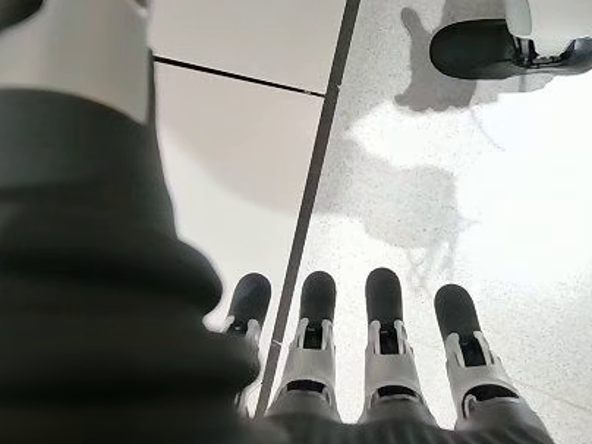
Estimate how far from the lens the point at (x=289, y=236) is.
Depth: 61.4 centimeters.
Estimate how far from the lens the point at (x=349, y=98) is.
Depth: 63.1 centimeters.
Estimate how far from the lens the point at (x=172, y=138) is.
Depth: 35.1 centimeters.
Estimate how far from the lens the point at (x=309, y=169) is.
Depth: 62.1 centimeters.
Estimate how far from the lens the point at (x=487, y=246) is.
Depth: 59.6 centimeters.
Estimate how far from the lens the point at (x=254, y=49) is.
Depth: 40.7 centimeters.
